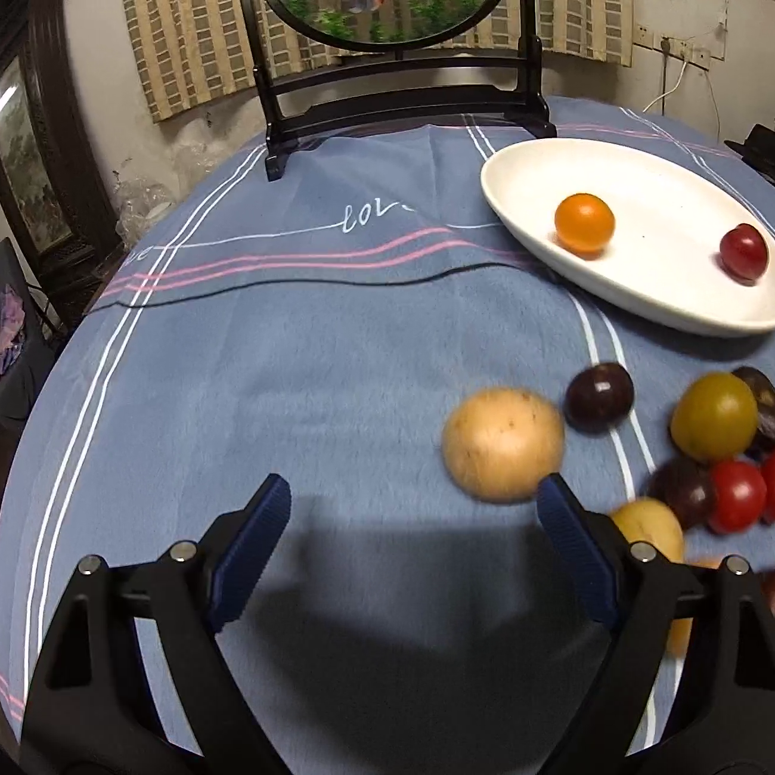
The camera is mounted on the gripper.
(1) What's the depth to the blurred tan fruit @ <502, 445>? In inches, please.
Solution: 4.6
